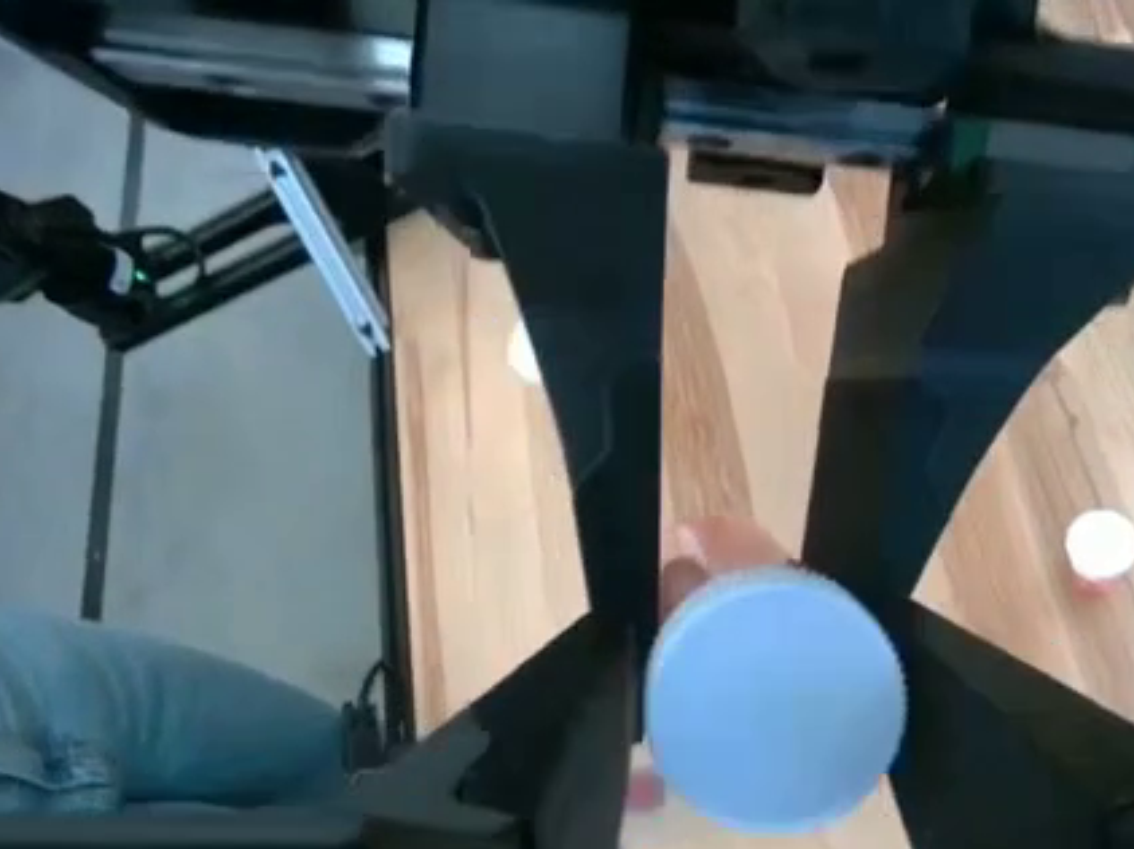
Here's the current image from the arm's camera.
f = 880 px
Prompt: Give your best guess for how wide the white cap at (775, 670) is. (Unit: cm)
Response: ~2.7 cm

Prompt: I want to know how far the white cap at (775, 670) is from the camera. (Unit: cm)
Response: ~9.0 cm

